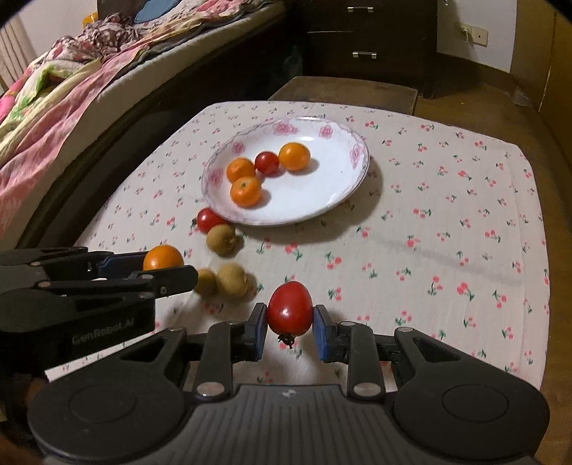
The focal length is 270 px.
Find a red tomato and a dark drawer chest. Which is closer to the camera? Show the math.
Red tomato: at (267, 162), depth ≈ 29.3 cm
Dark drawer chest: at (386, 41), depth ≈ 71.5 cm
Compare the depths: 29.3 < 71.5
Answer: red tomato
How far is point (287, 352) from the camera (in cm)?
20.1
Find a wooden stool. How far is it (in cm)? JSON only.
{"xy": [342, 91], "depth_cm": 44.3}
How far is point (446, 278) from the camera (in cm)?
20.4
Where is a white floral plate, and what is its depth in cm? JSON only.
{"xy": [292, 197], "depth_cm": 28.2}
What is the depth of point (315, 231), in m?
0.256
